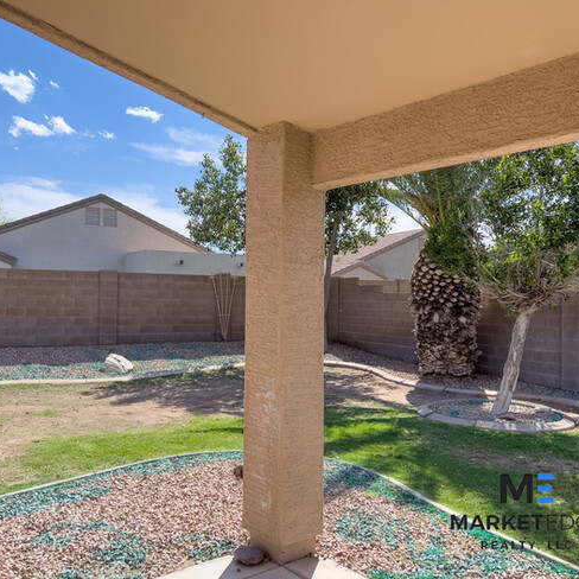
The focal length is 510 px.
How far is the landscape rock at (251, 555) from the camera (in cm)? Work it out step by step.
Endpoints: (233, 554), (266, 557)
Physical size ≈ 17.6 cm
Size in the image = √((266 − 233)² + (557 − 554)²) = 33 px
Depth = focal length × physical size / size in the image = 510 × 17.6 / 33 = 272.0 cm
